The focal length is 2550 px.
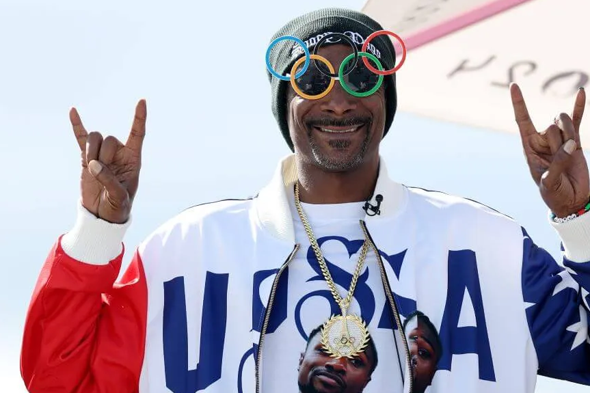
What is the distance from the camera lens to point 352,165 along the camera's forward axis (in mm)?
8687

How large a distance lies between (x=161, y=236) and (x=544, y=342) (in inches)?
54.1

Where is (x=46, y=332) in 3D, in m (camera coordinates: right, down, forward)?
(-0.79, 0.43, 8.13)

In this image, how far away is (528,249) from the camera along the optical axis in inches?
345

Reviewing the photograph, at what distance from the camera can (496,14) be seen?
48.3 ft

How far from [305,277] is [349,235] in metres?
0.30

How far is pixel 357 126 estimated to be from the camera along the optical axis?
863 centimetres

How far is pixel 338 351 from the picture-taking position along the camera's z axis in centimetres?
825

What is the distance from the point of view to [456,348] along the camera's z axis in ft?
27.9

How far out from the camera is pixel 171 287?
8.62 metres

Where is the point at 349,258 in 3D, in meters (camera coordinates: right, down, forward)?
(0.18, 0.21, 8.69)

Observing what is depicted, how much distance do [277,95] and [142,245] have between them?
740 millimetres

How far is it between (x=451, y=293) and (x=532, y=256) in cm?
32

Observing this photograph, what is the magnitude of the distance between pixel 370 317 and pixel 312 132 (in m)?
0.69

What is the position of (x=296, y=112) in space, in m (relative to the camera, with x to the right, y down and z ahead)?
(0.00, -0.29, 8.75)

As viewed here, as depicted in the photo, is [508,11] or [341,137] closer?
[341,137]

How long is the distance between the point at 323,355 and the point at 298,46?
1.15 meters

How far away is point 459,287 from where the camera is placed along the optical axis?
8639mm

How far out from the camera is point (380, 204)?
883cm

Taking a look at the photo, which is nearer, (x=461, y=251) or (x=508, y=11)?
(x=461, y=251)

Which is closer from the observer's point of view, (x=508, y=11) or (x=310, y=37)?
(x=310, y=37)
